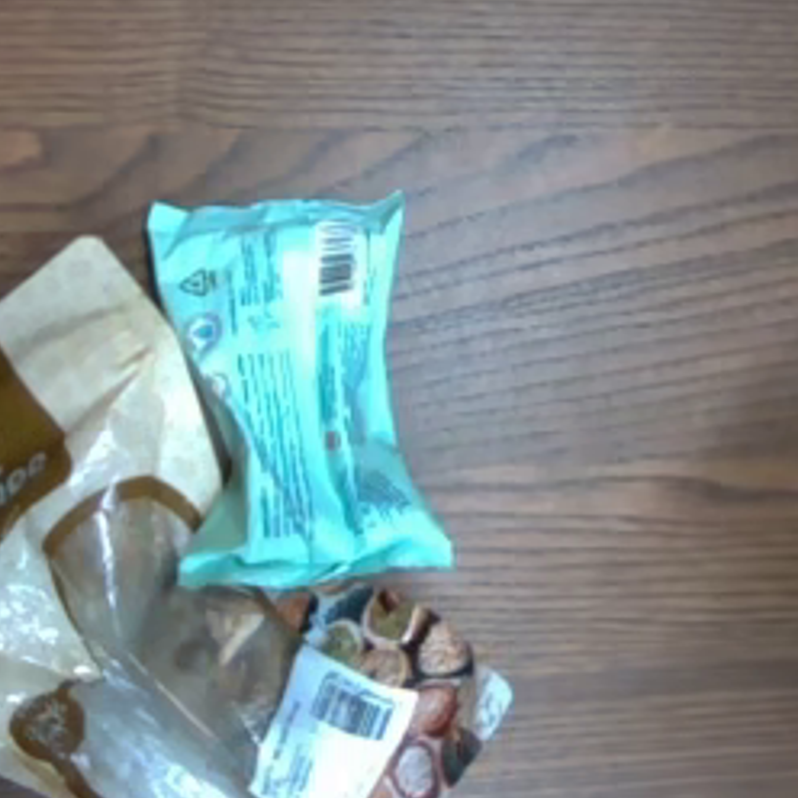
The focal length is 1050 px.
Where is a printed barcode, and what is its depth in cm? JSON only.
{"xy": [358, 712], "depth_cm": 30.9}
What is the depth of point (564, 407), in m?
0.373
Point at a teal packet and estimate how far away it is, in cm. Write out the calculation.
Pixel: (271, 271)
Opposite edges: (283, 205), (318, 580)
Size in pixels = √((318 − 283)² + (580 − 205)²) = 377 px
True size ≈ 12.3 cm
Depth = focal length × true size / size in pixels = 1050 × 12.3 / 377 = 34.3 cm
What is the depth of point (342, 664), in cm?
31.4
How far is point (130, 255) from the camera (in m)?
0.353
